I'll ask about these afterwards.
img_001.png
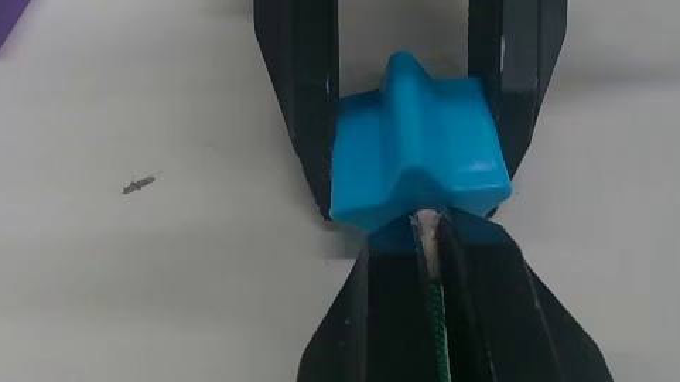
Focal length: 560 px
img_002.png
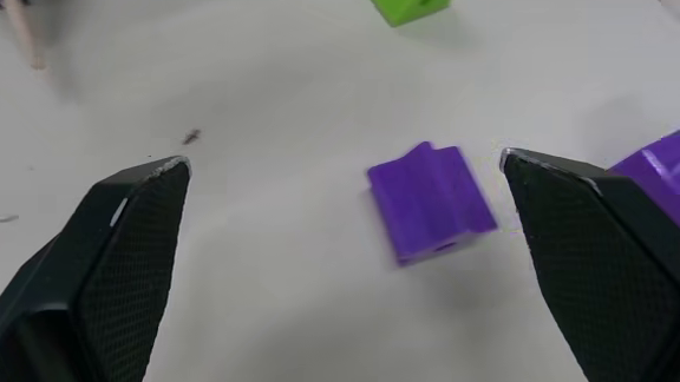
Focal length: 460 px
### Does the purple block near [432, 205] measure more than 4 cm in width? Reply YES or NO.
NO

